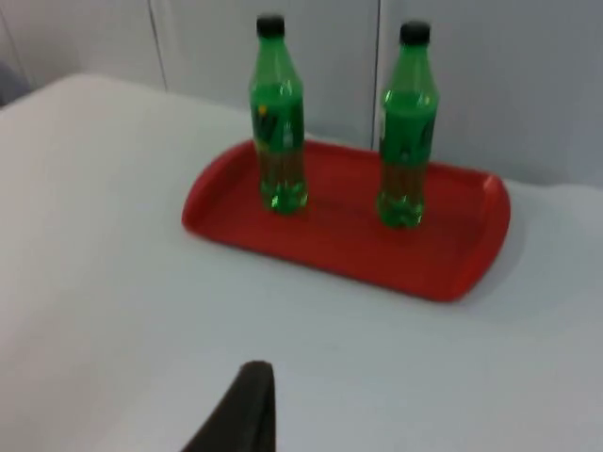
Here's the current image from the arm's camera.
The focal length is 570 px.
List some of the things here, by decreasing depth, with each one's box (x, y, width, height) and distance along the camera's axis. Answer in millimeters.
1. red tray: [182, 141, 328, 160]; 693 mm
2. green plastic bottle: [250, 15, 58, 199]; 623 mm
3. green plastic bottle: [377, 22, 62, 206]; 596 mm

